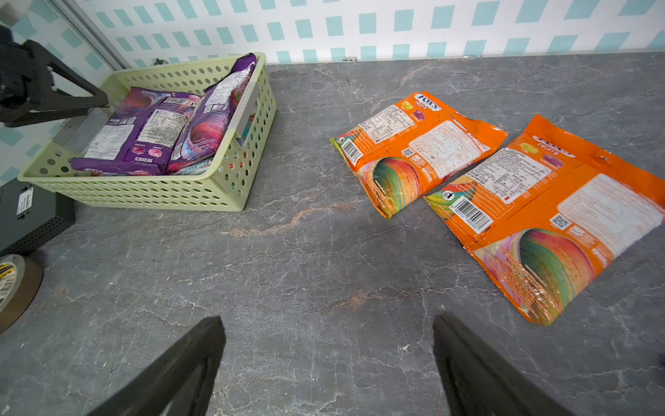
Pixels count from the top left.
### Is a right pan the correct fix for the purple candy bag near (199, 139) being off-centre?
no

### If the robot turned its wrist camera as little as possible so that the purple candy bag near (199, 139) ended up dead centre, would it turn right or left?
left

